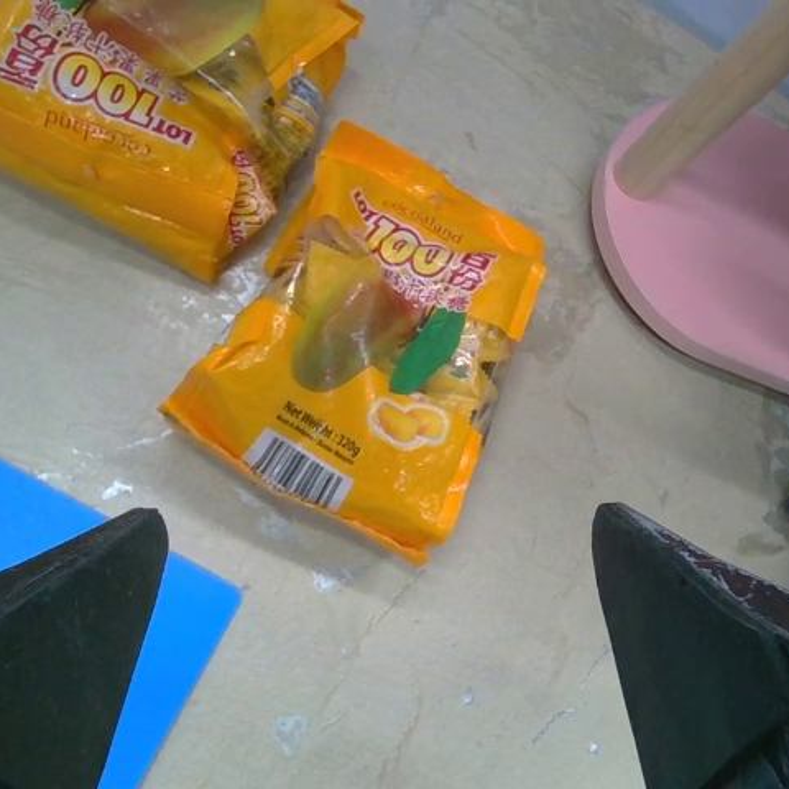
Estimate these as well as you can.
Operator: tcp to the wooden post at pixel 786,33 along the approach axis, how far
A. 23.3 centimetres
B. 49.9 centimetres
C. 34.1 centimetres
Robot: A.
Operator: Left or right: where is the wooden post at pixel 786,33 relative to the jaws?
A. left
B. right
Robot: B.
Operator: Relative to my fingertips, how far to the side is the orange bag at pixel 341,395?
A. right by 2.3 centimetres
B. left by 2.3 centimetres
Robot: B.
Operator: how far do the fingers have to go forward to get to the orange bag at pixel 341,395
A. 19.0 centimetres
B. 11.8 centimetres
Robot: B.
